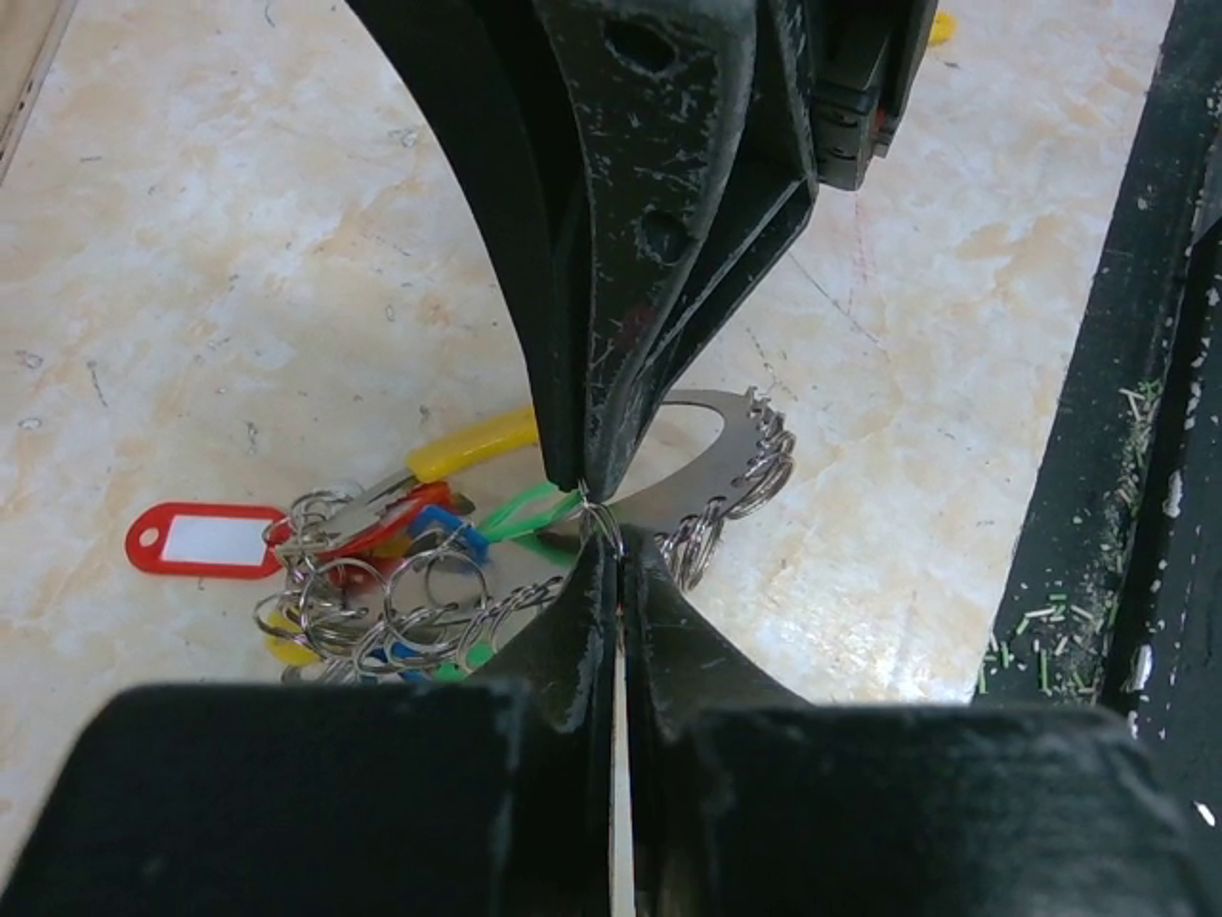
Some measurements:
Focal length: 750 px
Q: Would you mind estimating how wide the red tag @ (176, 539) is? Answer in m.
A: About 0.021 metres across.
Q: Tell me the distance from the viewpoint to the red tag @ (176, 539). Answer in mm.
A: It's roughly 217 millimetres from the lens.
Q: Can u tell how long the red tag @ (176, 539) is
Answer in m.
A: Best guess, 0.040 metres.
